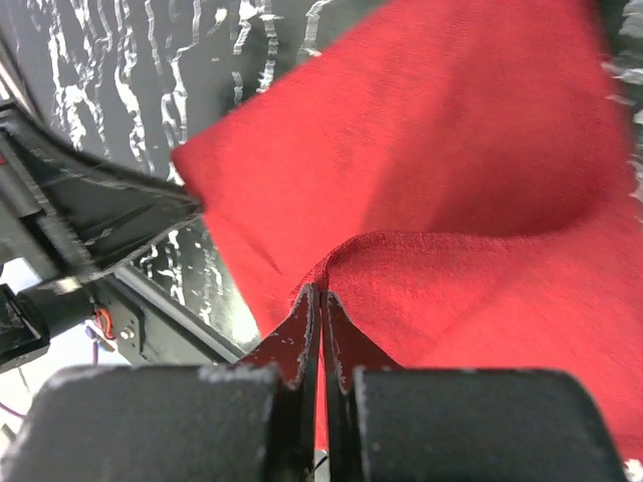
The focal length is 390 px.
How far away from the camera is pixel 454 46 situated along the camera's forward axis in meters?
0.173

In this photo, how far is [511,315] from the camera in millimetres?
204

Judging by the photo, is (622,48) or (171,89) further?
(171,89)

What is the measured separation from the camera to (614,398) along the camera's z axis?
0.105ft

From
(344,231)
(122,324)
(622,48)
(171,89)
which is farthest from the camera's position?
(122,324)

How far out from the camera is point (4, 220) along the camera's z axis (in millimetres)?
199

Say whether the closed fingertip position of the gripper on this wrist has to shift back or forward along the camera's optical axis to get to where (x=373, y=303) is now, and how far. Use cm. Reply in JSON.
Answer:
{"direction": "forward", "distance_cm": 8.0}

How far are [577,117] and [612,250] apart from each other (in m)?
0.060

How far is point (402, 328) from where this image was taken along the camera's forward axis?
23.1 cm

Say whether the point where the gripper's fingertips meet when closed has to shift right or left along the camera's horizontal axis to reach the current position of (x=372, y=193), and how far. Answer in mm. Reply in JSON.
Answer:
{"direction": "right", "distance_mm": 28}

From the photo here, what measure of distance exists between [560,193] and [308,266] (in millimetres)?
150

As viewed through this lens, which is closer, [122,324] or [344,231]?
[344,231]

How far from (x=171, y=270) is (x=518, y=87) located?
31.9 centimetres

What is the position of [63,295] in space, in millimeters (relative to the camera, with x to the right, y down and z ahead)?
(-291, 56, 432)

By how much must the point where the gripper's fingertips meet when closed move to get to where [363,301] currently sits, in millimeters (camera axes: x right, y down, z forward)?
(24, 13, 79)

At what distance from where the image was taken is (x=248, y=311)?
33.0 cm

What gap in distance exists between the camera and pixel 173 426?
0.030 m

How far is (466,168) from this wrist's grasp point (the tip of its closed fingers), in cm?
10.0

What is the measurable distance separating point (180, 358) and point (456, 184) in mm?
354

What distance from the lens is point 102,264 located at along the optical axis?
24.4cm

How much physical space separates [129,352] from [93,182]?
32.3cm

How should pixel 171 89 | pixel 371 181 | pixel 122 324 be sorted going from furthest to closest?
1. pixel 122 324
2. pixel 171 89
3. pixel 371 181

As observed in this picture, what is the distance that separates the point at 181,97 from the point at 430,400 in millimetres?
294

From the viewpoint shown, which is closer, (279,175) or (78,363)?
(279,175)

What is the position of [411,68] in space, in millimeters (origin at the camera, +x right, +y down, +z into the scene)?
(41, -84, 186)

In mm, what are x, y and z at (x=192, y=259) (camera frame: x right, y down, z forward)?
(-117, 13, 345)

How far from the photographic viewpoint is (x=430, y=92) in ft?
0.607
